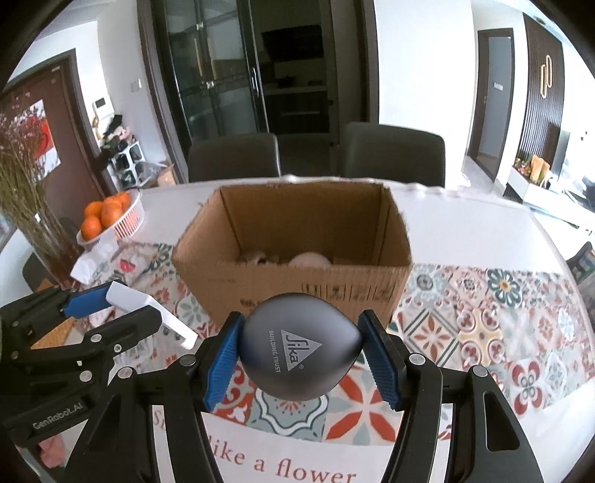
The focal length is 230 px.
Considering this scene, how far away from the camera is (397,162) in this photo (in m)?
0.678

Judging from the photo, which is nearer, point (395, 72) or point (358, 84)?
point (395, 72)

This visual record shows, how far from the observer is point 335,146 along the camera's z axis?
1564 mm

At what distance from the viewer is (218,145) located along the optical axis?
2.249 ft

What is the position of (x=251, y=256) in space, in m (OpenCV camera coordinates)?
(-0.080, 0.001, 0.368)

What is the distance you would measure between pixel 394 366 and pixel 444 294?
0.318 metres

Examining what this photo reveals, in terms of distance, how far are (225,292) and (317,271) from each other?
10.8cm

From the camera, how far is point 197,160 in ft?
2.380

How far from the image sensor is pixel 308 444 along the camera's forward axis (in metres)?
0.199

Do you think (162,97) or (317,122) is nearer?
(162,97)

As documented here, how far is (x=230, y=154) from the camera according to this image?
68.6 cm

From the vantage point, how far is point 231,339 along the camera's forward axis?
9.7 cm

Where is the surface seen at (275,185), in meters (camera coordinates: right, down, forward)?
(-0.035, -0.096, 0.301)

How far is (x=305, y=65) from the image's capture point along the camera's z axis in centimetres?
239.5

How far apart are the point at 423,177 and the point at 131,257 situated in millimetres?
866

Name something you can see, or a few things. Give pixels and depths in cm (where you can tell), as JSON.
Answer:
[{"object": "open cardboard box", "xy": [293, 237], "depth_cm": 36.0}, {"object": "vase", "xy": [57, 259]}]

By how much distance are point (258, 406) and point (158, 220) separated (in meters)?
0.569
